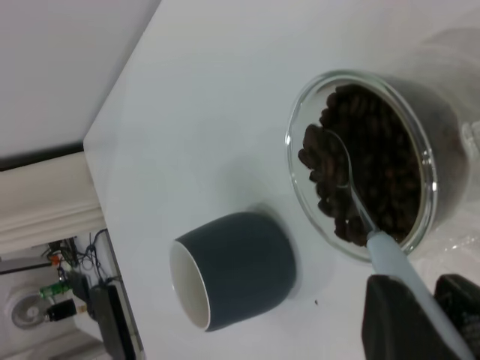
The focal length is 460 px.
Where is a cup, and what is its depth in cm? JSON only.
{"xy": [232, 270], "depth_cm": 35.6}
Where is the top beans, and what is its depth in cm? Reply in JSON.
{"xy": [382, 172], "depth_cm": 19.8}
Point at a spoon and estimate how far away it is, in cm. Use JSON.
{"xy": [352, 195], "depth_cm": 21.4}
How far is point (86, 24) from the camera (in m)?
0.505
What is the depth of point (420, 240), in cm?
18.2
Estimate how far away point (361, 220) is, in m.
0.209
